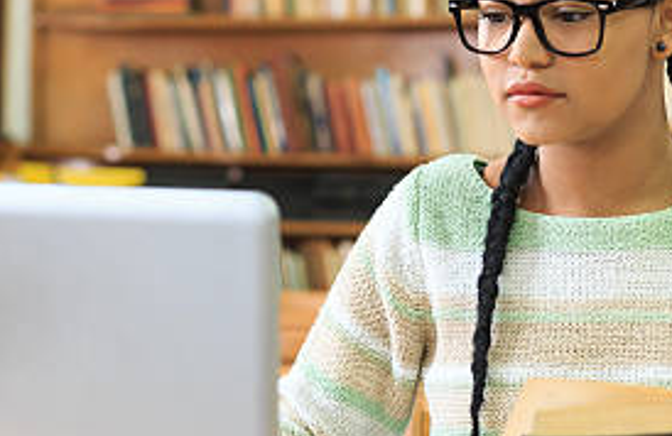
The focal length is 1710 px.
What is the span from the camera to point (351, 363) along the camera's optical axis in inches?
60.9

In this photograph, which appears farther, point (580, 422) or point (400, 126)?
point (400, 126)

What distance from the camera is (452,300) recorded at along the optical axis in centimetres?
151

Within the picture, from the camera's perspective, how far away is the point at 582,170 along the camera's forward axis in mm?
1498

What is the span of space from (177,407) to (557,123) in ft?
1.78

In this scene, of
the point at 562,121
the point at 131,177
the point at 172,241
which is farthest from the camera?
the point at 131,177

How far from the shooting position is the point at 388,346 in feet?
5.13

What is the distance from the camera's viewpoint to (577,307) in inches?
58.1

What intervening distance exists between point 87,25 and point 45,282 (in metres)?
4.38

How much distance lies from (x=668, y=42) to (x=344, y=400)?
425 mm

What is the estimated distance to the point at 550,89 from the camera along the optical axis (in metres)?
1.35

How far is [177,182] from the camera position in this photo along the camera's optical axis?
4.95 meters

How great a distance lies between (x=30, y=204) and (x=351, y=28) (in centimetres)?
410

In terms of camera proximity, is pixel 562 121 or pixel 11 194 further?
pixel 562 121

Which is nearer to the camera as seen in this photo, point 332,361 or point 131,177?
point 332,361

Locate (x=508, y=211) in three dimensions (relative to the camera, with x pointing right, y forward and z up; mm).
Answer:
(152, 1503, 5)

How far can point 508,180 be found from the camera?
151cm

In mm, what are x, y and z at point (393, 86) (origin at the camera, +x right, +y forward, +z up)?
(166, 4912, 377)

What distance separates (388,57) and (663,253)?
3.60 m

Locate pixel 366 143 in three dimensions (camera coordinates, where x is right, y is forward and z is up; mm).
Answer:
(89, 4941, 216)

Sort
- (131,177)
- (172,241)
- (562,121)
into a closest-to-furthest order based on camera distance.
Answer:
(172,241)
(562,121)
(131,177)

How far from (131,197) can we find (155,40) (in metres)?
4.36

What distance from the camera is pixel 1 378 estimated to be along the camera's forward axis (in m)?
0.97
